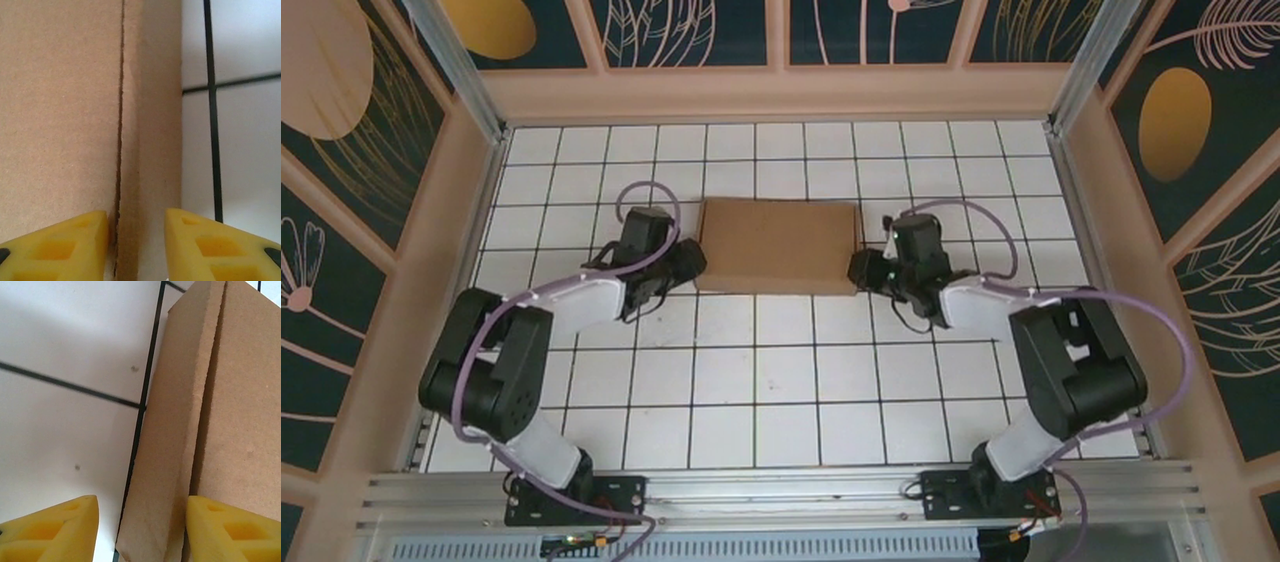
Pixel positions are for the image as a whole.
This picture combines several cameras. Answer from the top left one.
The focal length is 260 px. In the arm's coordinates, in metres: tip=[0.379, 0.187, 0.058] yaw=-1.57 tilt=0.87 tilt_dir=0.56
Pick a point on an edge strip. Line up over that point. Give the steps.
Edge strip: at (150, 101)
Spot straight below the gripper: (135, 223)
Offset right in the image ≈ 0.004 m
Offset up in the image ≈ 0.048 m
Image right, in the arm's axes = (cos(yaw), sin(yaw)) = (cos(-1.57), sin(-1.57)) = (0.001, -1.000)
Image up, in the arm's axes = (-sin(yaw), cos(yaw)) = (1.000, 0.001)
Move = offset right × image right + offset up × image up = 0.004 × (0.001, -1.000) + 0.048 × (1.000, 0.001) = (0.048, -0.004) m
New position = tip + move = (0.379, 0.187) + (0.048, -0.004) = (0.427, 0.183) m
Distance to move = √(0.048² + (-0.004)²) = 0.048 m
Lined up before moving (within 0.02 m)? 0.048 ≥ 0.02, so no
